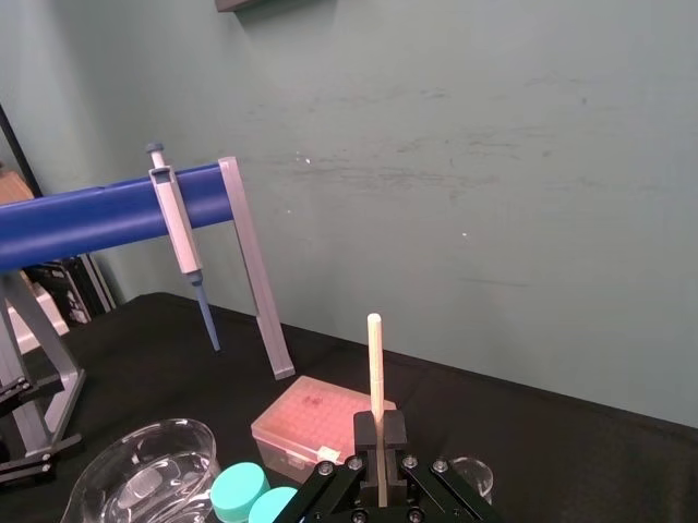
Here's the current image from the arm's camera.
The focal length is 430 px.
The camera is 34.0 centimeters above the table.
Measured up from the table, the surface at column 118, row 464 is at 10.5 centimeters.
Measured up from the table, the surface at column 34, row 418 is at 5.1 centimeters.
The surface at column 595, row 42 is 33.9 centimeters above the table.
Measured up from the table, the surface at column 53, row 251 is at 21.6 centimeters.
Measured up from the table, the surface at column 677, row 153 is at 19.6 centimeters.
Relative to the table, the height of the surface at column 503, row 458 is 0.0 centimeters.
